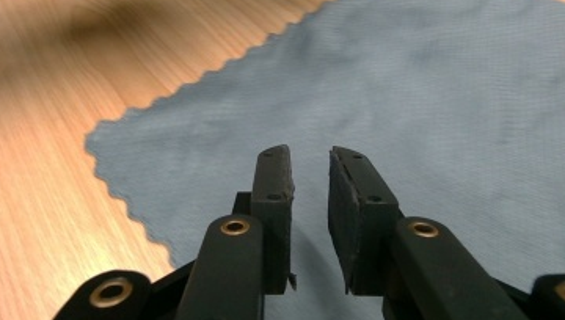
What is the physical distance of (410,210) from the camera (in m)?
0.131

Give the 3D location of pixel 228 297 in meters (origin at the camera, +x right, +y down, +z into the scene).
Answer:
(-0.008, 0.021, 0.052)

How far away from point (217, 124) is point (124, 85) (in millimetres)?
58

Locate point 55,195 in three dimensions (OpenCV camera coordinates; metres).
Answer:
(-0.094, 0.015, 0.141)

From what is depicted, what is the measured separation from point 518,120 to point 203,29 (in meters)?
0.168

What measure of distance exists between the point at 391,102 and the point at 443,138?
0.094 feet

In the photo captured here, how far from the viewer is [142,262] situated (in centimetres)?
12.4

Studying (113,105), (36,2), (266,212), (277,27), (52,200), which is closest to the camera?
(266,212)

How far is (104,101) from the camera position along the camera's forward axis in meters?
0.169

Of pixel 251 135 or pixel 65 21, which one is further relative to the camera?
pixel 65 21

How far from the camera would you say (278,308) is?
0.373 ft

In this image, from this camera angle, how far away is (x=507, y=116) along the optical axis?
154 millimetres

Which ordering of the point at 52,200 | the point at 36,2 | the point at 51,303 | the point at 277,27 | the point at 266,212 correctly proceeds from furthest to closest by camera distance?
the point at 36,2
the point at 277,27
the point at 52,200
the point at 51,303
the point at 266,212

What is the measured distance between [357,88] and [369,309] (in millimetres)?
101

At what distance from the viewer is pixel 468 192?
134mm

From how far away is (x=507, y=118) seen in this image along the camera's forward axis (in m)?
0.153

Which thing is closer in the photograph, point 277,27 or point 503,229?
point 503,229

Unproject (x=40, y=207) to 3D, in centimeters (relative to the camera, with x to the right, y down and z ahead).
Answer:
(-9.9, 2.0, 13.8)

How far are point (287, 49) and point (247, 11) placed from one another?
43 mm

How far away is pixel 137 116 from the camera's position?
0.162 m

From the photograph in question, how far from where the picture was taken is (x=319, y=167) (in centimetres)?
14.3
